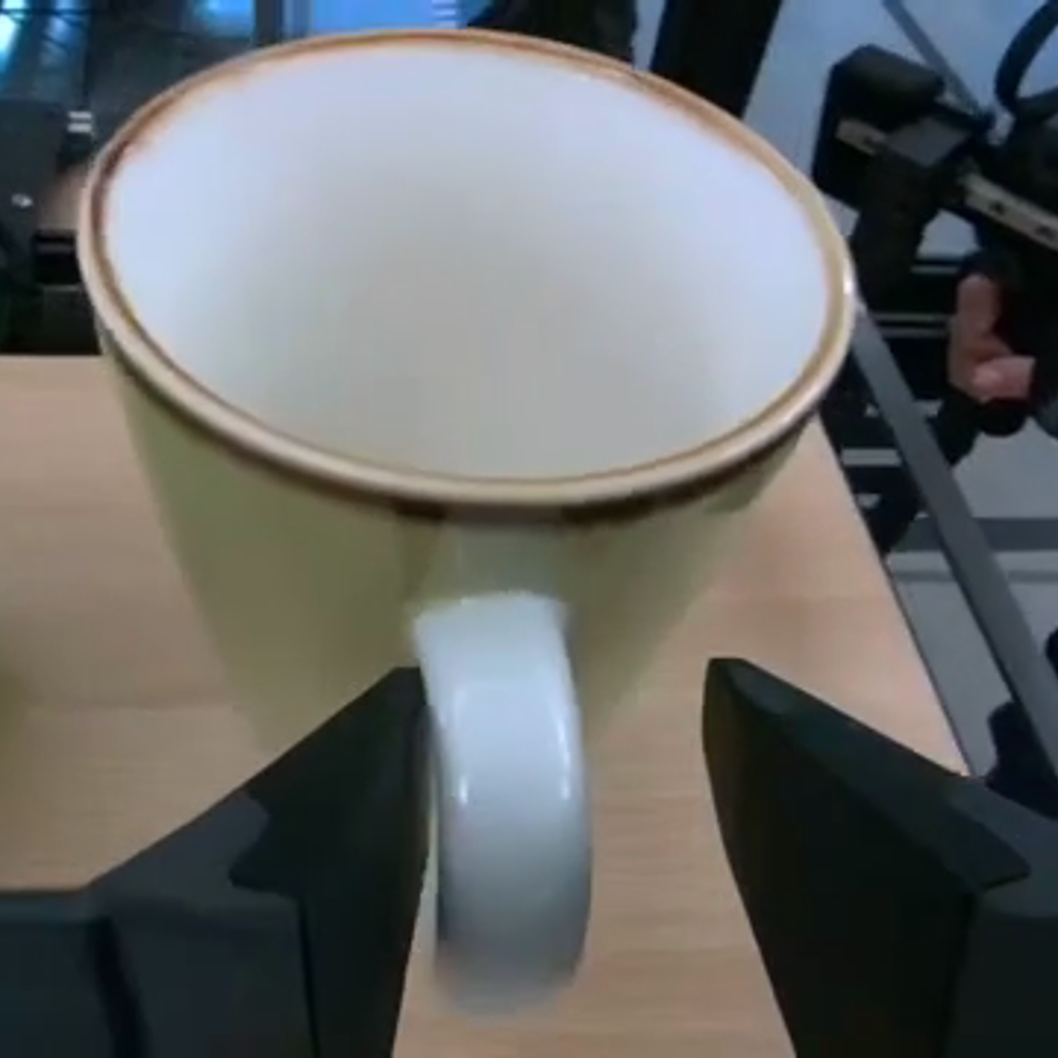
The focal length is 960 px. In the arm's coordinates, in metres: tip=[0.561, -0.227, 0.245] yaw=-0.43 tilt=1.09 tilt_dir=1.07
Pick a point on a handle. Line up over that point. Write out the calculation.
Handle: at (504, 794)
Spot straight below the gripper: (564, 706)
Error right in the image ~ -0.009 m
Error up in the image ~ -0.017 m
Image right, in the arm's axes = (cos(yaw), sin(yaw)) = (cos(-0.43), sin(-0.43)) = (0.909, -0.417)
Image up, in the arm's axes = (-sin(yaw), cos(yaw)) = (0.417, 0.909)
Move = error right * image right + error up * image up = -0.009 * (0.909, -0.417) + (-0.017) * (0.417, 0.909) = (-0.015, -0.012) m
Target = tip + move = (0.561, -0.227) + (-0.015, -0.012) = (0.546, -0.239) m
Length of the move = sqrt((-0.015)**2 + (-0.012)**2) = 0.019 m
Lined up before moving (within 0.02 m)? 0.019 < 0.02, so yes
